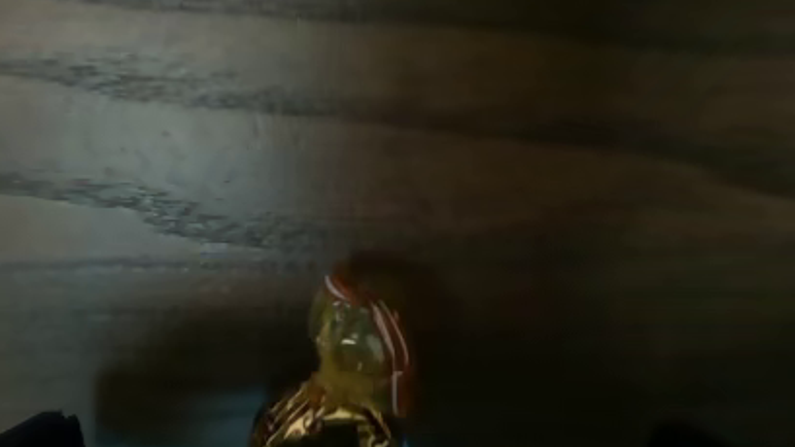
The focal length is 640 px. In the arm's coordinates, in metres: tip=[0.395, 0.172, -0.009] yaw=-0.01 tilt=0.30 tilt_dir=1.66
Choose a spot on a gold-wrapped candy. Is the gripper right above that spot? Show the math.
Gold-wrapped candy: at (331, 426)
Spot straight below the gripper: (373, 420)
Offset right in the picture: about -0.005 m
Offset up in the picture: about 0.004 m
Picture right, in the arm's axes = (cos(yaw), sin(yaw)) = (cos(-0.01), sin(-0.01)) = (1.000, -0.010)
Picture up, in the arm's axes = (-sin(yaw), cos(yaw)) = (0.010, 1.000)
Move = offset right * picture right + offset up * picture up = -0.005 * (1.000, -0.010) + 0.004 * (0.010, 1.000) = (-0.005, 0.004) m
New position = tip + move = (0.395, 0.172) + (-0.005, 0.004) = (0.390, 0.176) m
Length of the move = sqrt((-0.005)^2 + 0.004^2) = 0.006 m
Lined up (within 0.02 m)? 0.006 < 0.02, so yes
